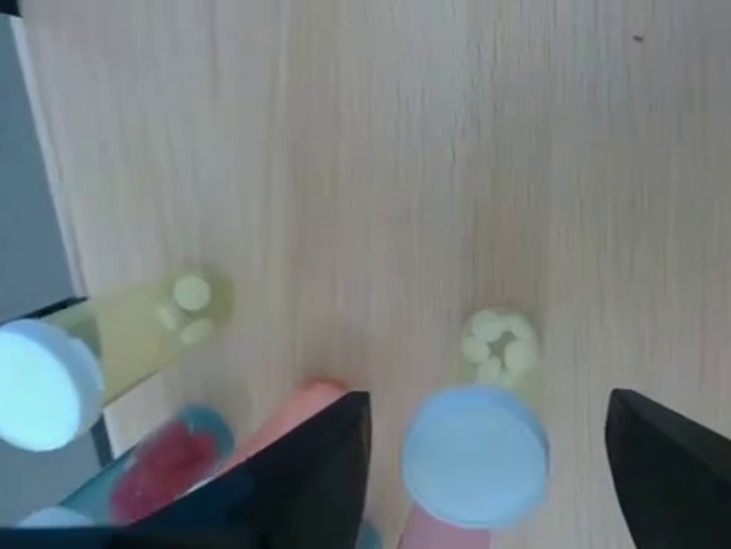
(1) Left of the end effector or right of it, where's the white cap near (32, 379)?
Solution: Left.
